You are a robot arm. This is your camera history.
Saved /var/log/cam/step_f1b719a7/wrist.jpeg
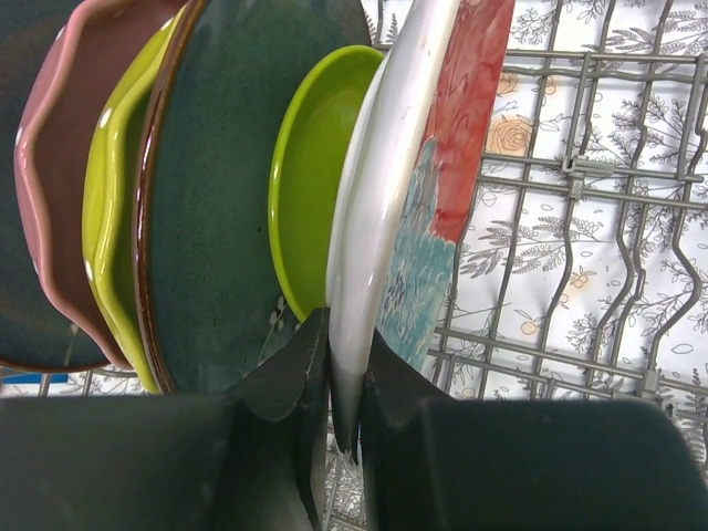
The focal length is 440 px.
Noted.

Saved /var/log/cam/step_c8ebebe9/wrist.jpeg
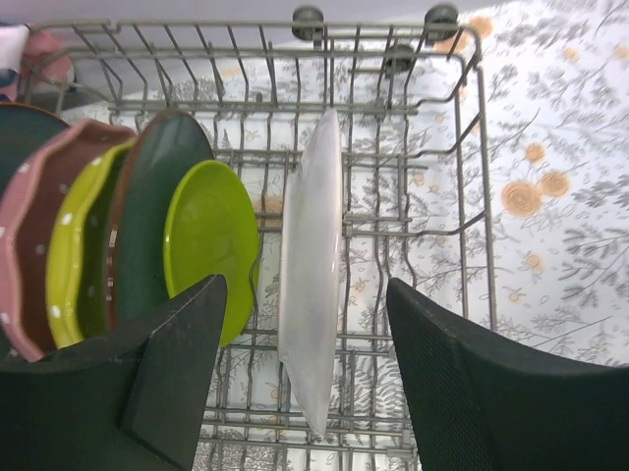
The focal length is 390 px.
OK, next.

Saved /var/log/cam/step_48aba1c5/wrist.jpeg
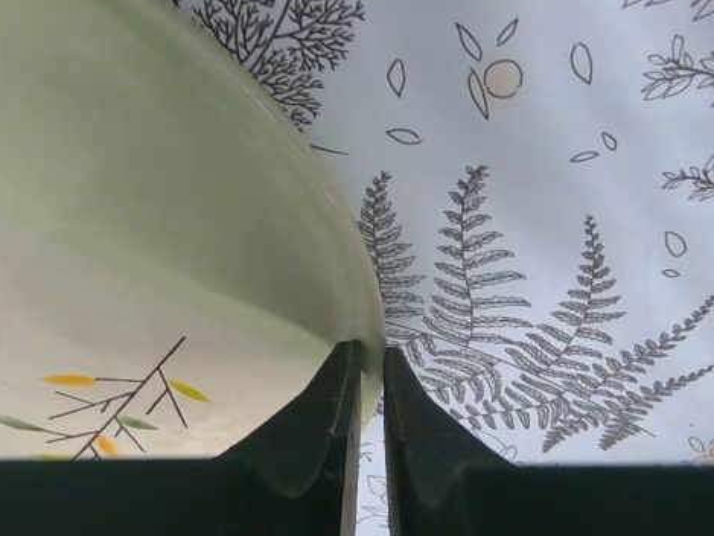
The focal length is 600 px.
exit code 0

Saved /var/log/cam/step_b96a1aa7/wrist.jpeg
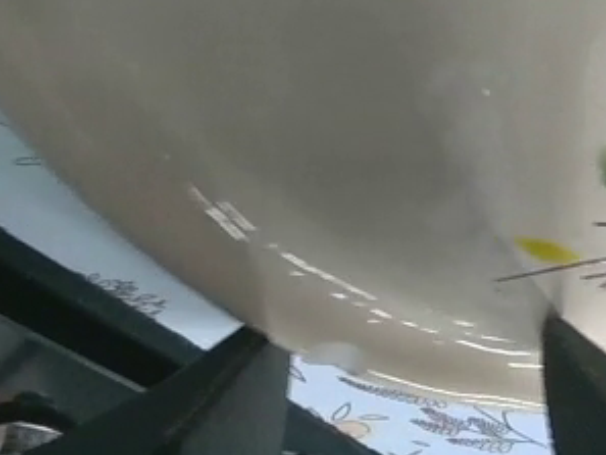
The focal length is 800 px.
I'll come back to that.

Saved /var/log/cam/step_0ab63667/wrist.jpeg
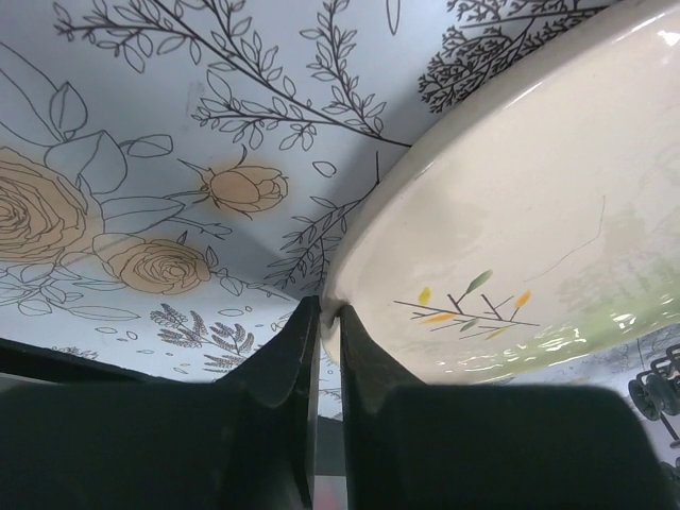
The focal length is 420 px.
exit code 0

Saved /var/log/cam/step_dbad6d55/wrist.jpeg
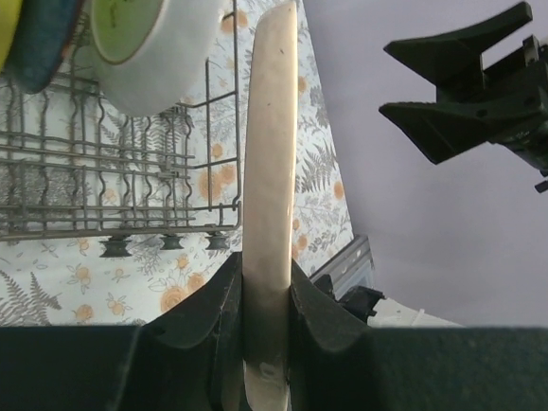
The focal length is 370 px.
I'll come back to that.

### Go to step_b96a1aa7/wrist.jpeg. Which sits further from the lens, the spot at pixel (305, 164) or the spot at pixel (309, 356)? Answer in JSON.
{"result": "spot at pixel (309, 356)"}

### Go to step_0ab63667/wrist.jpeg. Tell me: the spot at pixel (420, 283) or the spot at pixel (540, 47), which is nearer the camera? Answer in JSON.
{"result": "spot at pixel (540, 47)"}

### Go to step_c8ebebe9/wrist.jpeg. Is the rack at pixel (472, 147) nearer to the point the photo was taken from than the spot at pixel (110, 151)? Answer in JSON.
{"result": false}

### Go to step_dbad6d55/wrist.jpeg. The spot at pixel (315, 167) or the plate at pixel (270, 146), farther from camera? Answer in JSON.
{"result": "spot at pixel (315, 167)"}

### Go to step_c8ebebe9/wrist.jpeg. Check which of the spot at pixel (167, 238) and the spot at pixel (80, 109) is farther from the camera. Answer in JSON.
{"result": "spot at pixel (80, 109)"}

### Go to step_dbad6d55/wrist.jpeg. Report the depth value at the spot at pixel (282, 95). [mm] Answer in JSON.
{"result_mm": 114}

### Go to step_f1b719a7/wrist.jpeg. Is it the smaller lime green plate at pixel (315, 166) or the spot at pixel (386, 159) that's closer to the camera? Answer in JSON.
{"result": "spot at pixel (386, 159)"}

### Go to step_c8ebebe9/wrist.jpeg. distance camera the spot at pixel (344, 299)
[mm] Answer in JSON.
{"result_mm": 379}

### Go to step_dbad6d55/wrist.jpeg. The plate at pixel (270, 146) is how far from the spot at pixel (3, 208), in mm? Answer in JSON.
{"result_mm": 344}

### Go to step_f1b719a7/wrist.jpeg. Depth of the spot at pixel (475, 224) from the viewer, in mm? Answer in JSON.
{"result_mm": 284}

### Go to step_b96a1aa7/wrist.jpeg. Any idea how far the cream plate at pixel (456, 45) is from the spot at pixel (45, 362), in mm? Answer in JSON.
{"result_mm": 107}

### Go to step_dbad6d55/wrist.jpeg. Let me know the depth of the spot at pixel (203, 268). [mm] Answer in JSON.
{"result_mm": 526}

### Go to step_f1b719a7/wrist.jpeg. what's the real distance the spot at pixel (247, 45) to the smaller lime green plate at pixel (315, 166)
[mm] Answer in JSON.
{"result_mm": 66}

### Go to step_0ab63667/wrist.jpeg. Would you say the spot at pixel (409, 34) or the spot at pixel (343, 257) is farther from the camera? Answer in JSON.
{"result": "spot at pixel (343, 257)"}

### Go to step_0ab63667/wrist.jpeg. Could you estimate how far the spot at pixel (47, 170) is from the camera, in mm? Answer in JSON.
{"result_mm": 88}

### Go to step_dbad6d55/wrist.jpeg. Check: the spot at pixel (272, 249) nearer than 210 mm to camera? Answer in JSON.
{"result": true}

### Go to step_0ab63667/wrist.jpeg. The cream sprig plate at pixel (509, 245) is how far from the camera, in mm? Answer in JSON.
{"result_mm": 140}

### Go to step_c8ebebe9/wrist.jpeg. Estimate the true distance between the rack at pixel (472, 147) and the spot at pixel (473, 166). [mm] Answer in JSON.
{"result_mm": 22}

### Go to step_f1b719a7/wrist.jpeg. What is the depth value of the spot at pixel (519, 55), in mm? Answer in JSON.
{"result_mm": 277}

